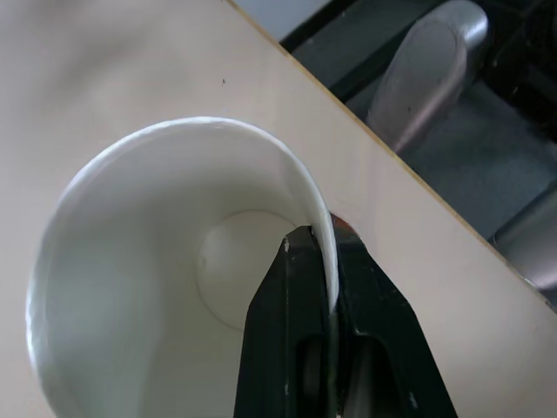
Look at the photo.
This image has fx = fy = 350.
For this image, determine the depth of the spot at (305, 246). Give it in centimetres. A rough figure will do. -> Somewhere near 7 centimetres.
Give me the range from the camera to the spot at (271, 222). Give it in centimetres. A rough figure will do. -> About 13 centimetres from the camera.
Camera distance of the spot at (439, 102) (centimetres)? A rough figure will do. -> Roughly 38 centimetres from the viewpoint.
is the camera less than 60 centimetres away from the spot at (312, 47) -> Nope
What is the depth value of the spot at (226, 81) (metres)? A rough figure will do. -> 0.28 metres or so.
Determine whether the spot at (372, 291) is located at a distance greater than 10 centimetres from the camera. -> Nope
